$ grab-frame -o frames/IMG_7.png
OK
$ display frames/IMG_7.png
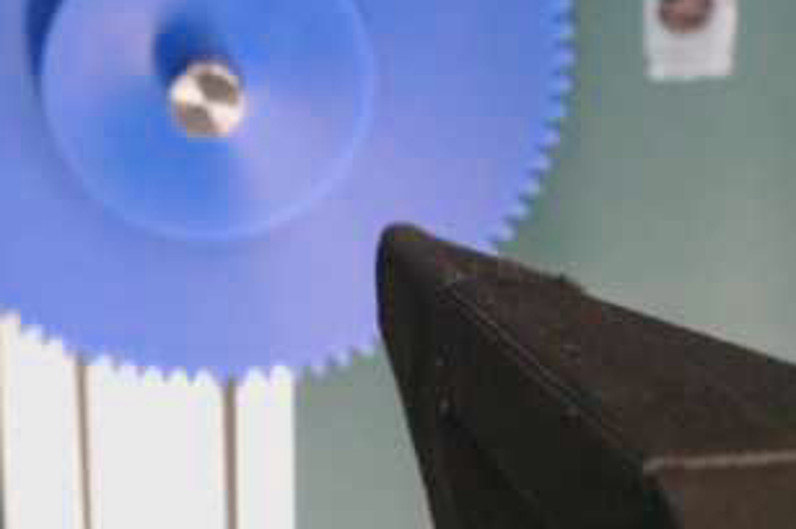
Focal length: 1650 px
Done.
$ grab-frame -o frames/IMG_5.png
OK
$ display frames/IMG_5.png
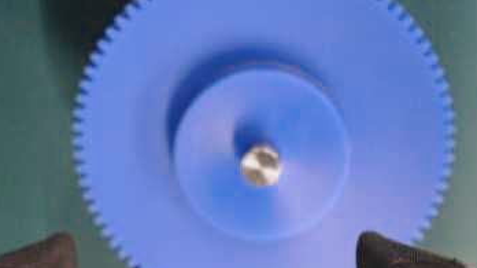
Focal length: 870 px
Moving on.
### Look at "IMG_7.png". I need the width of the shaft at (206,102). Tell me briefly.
About 0.013 metres across.

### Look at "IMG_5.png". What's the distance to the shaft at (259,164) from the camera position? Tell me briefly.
Around 0.267 metres.

